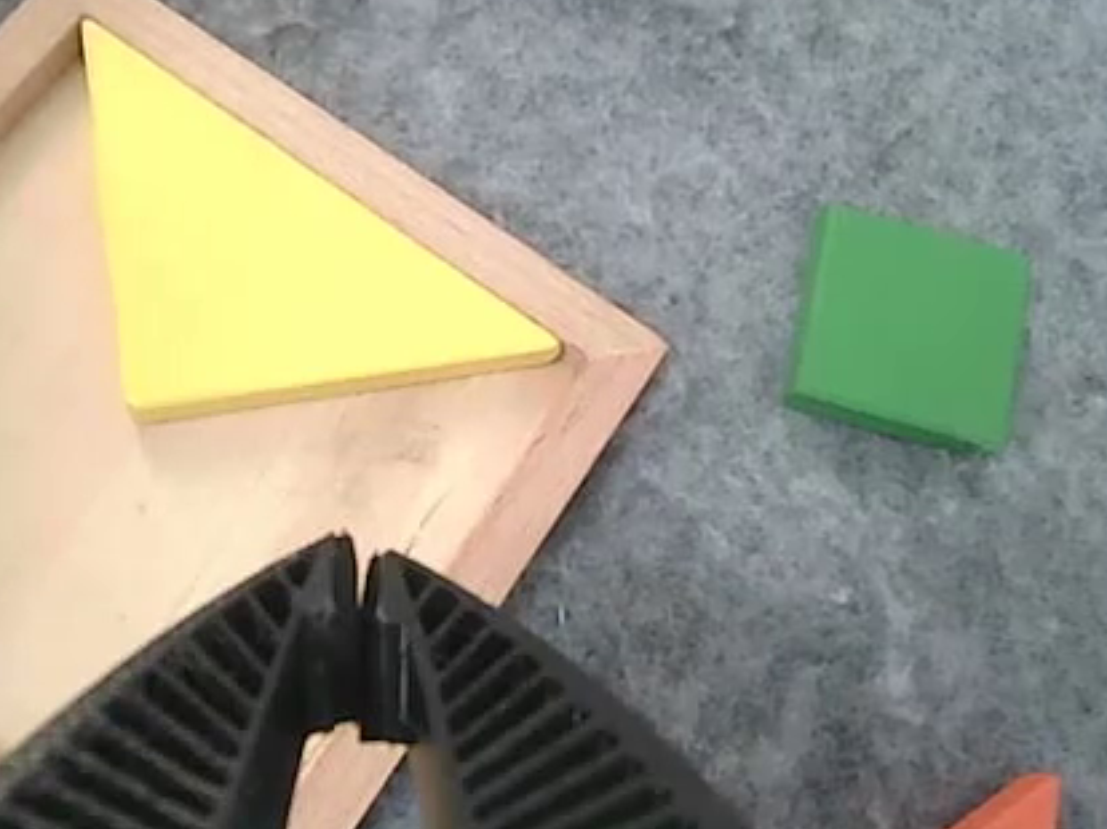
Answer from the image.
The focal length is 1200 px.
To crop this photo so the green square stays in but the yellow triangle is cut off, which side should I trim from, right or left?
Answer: Left.
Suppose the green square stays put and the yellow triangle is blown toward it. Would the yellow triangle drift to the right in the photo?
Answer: Yes.
